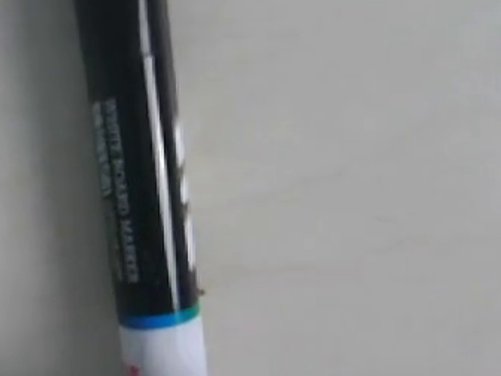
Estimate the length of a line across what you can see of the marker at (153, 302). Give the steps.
Actual size ≈ 1.3 cm
Edges: (118, 307), (197, 298)
Size in the image = √((197 − 118)² + (307 − 298)²) = 80 px
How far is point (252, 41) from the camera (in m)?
0.124
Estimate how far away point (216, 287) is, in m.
0.135
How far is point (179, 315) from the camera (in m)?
0.118
